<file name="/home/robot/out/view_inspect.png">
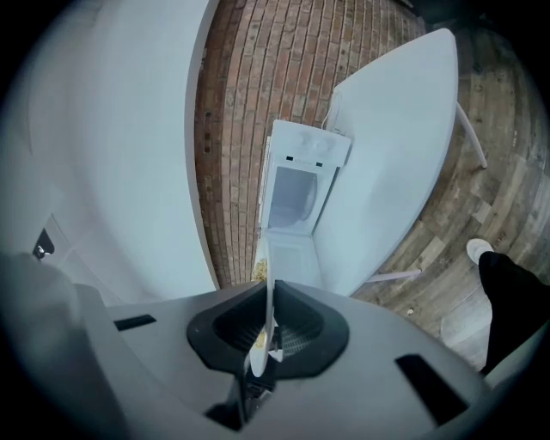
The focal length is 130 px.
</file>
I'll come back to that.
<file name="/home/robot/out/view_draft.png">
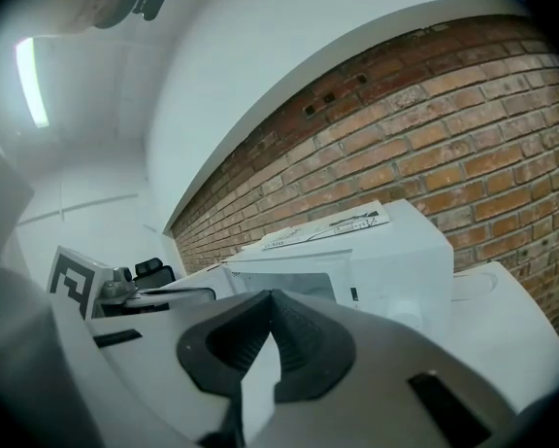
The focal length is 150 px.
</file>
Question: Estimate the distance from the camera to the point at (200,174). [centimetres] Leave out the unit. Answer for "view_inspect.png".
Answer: 72.3

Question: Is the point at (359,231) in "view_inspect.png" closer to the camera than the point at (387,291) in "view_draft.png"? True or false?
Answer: false

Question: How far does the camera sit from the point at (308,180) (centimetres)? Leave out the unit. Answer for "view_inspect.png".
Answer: 64.8

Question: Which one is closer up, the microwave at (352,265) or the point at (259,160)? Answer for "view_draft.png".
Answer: microwave at (352,265)

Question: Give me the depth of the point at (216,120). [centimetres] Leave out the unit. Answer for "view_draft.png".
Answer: 49.6

